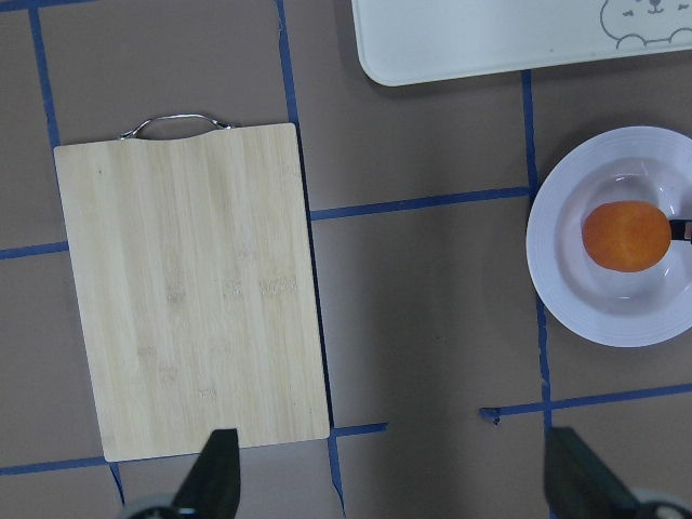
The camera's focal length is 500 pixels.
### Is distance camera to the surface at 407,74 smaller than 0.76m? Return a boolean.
true

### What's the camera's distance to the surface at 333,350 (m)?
about 0.540m

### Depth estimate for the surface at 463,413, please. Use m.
about 0.554m

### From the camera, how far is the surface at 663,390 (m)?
about 0.558m

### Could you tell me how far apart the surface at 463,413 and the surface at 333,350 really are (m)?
about 0.160m

